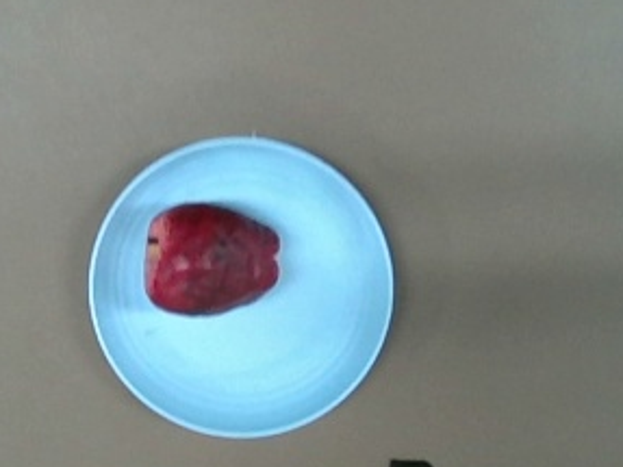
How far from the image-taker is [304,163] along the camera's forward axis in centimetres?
54.5

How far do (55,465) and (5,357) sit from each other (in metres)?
0.085

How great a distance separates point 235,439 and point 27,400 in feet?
0.486

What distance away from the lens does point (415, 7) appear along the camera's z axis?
1.827 feet

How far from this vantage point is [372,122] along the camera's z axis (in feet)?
1.855

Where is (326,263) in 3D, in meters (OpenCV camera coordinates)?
(0.008, 0.020, 0.567)

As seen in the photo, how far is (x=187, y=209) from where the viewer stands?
1.740ft

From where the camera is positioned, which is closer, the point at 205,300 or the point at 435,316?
the point at 205,300

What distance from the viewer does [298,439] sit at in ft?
1.944

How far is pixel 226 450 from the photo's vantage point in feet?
1.934

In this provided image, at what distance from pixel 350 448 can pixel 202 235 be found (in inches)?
7.60

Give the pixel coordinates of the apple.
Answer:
(209, 259)

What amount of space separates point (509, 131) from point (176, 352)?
26.5 cm

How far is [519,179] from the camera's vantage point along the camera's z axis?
1.898 ft

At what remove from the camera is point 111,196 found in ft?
1.831

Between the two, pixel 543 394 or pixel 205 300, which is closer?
pixel 205 300

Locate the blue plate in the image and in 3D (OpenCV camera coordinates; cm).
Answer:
(294, 357), at (-1.3, 8.3, 57.4)

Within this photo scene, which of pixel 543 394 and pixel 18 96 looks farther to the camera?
pixel 543 394

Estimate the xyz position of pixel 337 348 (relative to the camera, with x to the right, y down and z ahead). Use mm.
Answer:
(15, 76, 572)
